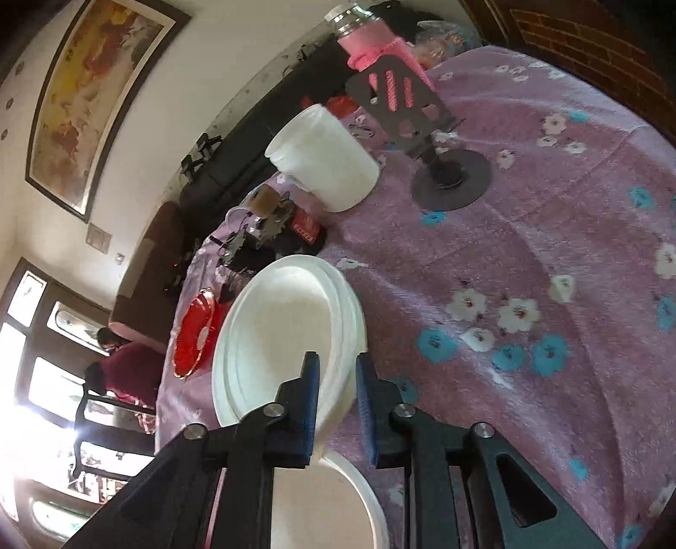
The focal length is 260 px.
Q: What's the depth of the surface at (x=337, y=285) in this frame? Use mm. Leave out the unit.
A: 163
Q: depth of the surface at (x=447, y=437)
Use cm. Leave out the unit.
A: 6.4
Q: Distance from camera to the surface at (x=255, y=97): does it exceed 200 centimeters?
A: no
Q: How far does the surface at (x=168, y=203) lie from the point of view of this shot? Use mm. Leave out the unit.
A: 1578
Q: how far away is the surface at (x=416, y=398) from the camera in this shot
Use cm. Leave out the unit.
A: 15.2
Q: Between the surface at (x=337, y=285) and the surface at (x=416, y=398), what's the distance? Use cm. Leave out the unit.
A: 9.0
